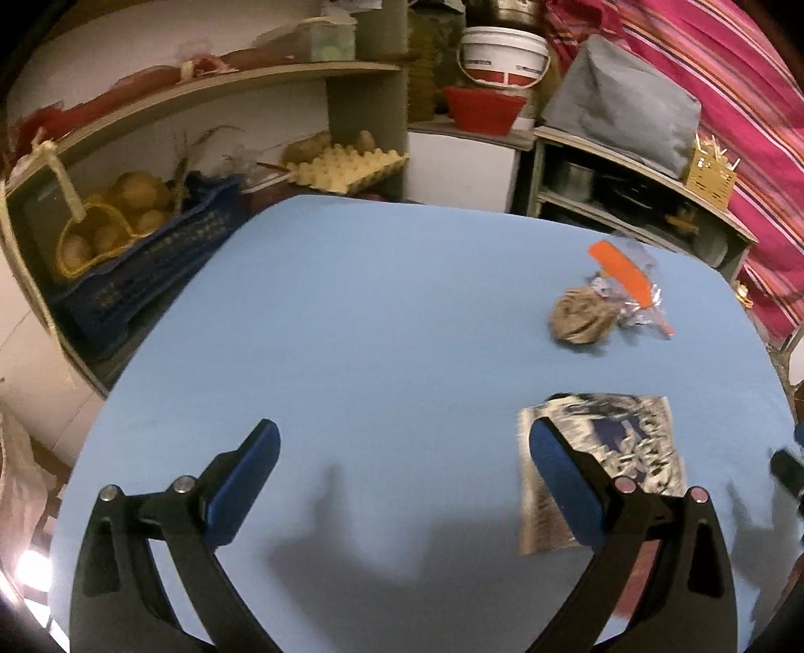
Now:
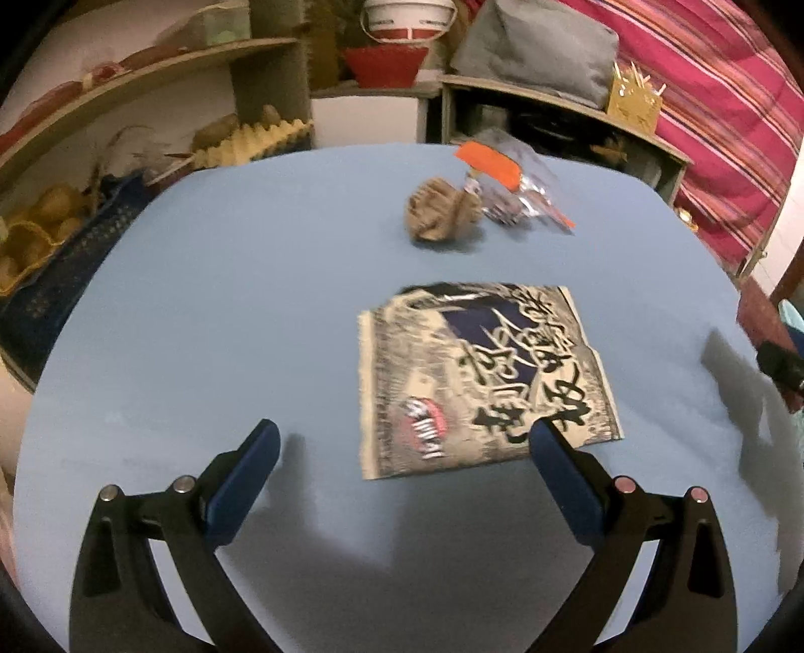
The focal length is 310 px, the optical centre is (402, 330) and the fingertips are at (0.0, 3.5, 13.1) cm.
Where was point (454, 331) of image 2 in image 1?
[598, 437]
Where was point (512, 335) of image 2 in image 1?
[635, 445]
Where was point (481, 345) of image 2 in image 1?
[614, 452]
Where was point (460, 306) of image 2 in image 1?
[602, 415]
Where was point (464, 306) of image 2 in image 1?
[604, 416]
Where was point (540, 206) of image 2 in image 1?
[650, 311]
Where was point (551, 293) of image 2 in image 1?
[658, 403]
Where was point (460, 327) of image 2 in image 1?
[601, 434]
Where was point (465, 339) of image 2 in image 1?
[605, 445]
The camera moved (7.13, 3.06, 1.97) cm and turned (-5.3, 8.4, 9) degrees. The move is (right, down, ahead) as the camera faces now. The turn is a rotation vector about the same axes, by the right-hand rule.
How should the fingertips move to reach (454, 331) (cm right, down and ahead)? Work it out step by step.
Match in image 1: (598, 437)
Lens distortion: too large to triangulate
Depth ≈ 14.1 cm
Right of the camera = (x − centre x) × depth ÷ focal length = (454 − 402) × 14.1 ÷ 310 = 2.4 cm
Down from the camera = (y − centre y) × depth ÷ focal length = (331 − 330) × 14.1 ÷ 310 = 0.0 cm
From the fingertips = (right, down, depth) − fingertips = (2.4, 0.0, 14.1) − (0.0, 3.5, 13.1) = (2.4, -3.5, 1.0) cm
Would closing now pinch that exact spot? no
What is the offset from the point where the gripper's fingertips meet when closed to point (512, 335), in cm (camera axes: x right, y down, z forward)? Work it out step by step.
Match in image 1: (635, 445)
Lens distortion: too large to triangulate
Depth ≈ 13.8 cm
Right of the camera ≈ 5.1 cm
Down from the camera ≈ 0.3 cm
From the fingertips = (right, down, depth) − fingertips = (5.1, 0.3, 13.8) − (0.0, 3.5, 13.1) = (5.1, -3.2, 0.7) cm
Would closing now pinch that exact spot? no
